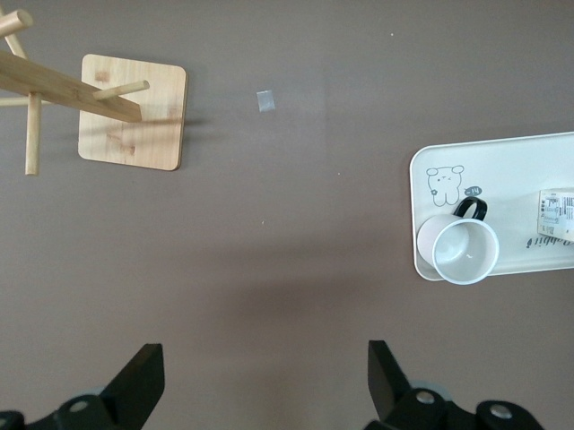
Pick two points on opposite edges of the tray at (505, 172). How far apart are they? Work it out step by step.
Actual span ≈ 22.0 cm
Edges: (488, 140), (500, 274)
Apparent span = sqrt((500 - 488)^2 + (274 - 140)^2) = 135 px
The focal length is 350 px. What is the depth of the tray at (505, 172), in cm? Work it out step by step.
Distance = focal length * actual span / apparent span = 350 * 22.0 / 135 = 57.0 cm
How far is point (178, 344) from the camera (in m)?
0.601
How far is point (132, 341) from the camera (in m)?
0.602
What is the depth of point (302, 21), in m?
0.524
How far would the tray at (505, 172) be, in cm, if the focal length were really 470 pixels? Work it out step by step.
Distance = focal length * actual span / apparent span = 470 * 22.0 / 135 = 76.6 cm
